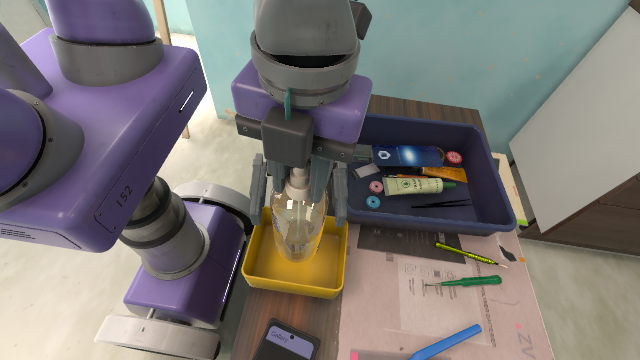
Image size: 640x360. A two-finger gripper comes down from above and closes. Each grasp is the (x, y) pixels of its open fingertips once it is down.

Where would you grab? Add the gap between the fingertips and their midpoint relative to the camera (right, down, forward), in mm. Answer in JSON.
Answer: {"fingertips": [[458, 271], [467, 293]], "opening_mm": 38, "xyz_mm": [243, 174, 484]}

